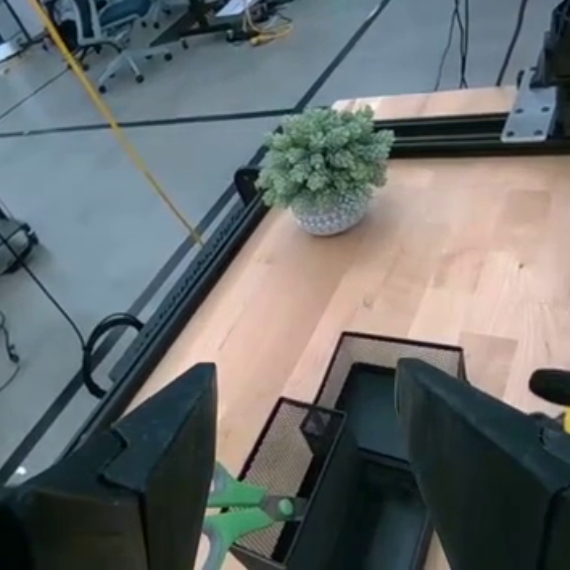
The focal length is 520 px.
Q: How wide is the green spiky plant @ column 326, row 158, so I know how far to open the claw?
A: Somewhere near 13.3 cm.
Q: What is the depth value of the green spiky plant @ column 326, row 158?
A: Estimated at 56.9 cm.
